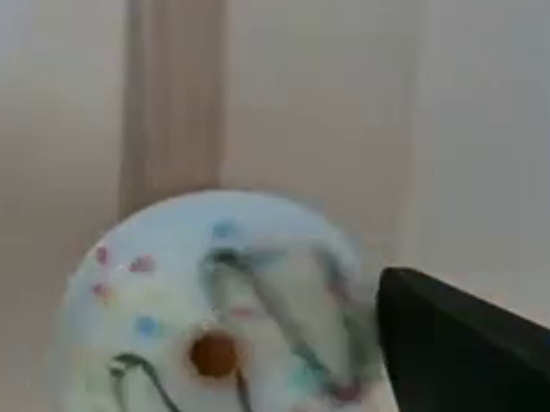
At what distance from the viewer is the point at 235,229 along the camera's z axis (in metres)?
0.107

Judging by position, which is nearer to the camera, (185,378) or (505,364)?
(505,364)

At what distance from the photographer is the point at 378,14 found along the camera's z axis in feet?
0.372

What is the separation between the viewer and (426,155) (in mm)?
121

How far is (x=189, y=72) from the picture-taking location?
111 millimetres

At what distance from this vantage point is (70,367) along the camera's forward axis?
10.9cm

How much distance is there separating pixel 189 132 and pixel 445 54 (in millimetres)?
39

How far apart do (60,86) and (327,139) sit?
0.041m

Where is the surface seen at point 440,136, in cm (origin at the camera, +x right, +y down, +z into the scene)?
(2.4, -1.1, 12.0)

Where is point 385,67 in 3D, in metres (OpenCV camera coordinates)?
(0.016, -0.021, 0.116)

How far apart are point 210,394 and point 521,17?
71 millimetres

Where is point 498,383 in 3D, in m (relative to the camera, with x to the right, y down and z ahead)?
(0.022, 0.018, 0.085)

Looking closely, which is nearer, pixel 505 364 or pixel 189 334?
pixel 505 364

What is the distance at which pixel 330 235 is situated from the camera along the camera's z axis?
114mm

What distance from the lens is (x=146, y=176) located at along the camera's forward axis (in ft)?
0.377

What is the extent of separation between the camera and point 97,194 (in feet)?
0.375

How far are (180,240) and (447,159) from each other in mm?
44

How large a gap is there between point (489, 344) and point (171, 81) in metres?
0.056

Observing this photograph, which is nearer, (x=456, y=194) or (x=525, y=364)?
(x=525, y=364)

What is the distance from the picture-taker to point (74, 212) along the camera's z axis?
0.115 metres
